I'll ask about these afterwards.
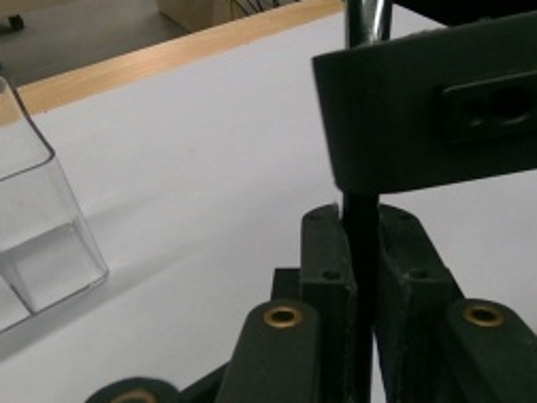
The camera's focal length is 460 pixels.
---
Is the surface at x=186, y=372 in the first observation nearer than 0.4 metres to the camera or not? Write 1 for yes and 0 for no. 1
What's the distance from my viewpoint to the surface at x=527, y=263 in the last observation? Depth: 0.260 metres.
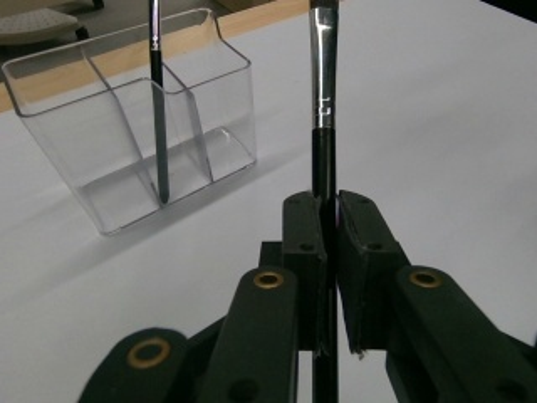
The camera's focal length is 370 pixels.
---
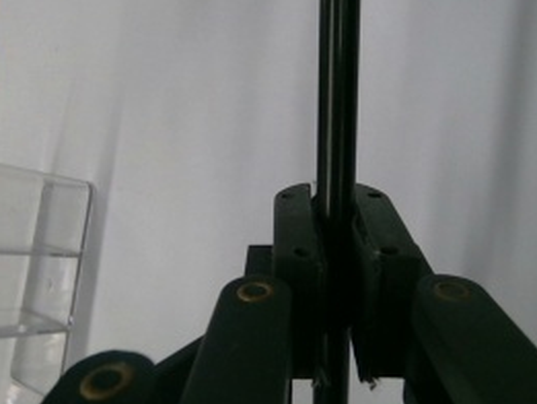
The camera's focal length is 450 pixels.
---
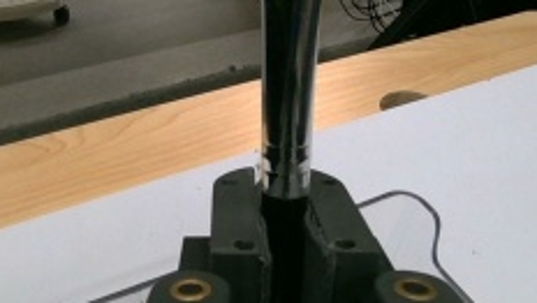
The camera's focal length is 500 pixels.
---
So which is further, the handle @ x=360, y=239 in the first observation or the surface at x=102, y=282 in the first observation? The surface at x=102, y=282 in the first observation is further away.
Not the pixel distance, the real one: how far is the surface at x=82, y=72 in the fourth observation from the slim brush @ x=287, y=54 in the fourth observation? Roughly 1.528 metres.
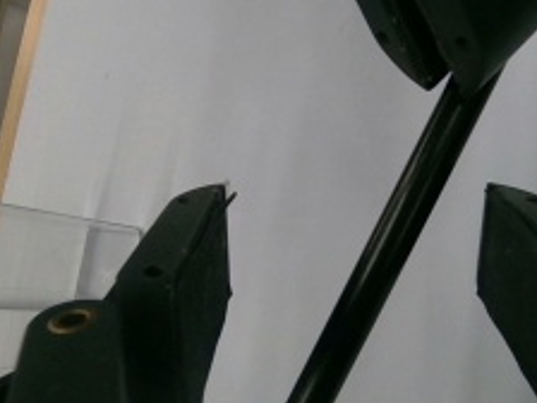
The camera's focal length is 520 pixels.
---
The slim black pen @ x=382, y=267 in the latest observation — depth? 0.088 metres or so.
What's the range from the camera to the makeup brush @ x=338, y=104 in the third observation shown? The makeup brush @ x=338, y=104 in the third observation shown sits about 0.074 metres away.
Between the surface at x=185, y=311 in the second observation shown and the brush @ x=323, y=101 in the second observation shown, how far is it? They're about 0.166 metres apart.
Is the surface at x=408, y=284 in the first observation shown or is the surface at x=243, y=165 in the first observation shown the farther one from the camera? The surface at x=243, y=165 in the first observation shown is further.
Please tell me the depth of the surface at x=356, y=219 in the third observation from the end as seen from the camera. Looks like 0.088 metres.
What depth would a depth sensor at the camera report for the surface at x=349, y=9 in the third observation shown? About 0.071 metres.
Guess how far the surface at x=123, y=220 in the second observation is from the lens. The surface at x=123, y=220 in the second observation sits about 0.253 metres away.
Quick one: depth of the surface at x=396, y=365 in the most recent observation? It's about 0.170 metres away.
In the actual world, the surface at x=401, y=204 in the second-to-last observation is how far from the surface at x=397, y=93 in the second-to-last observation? Close to 0.147 metres.
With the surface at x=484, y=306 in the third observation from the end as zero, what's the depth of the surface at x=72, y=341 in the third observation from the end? 0.191 metres, approximately.
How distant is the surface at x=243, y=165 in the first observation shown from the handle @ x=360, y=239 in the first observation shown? It comes to 0.250 metres.
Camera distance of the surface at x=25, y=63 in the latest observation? The depth is 0.494 metres.
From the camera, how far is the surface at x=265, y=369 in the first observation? Estimated at 0.060 metres.
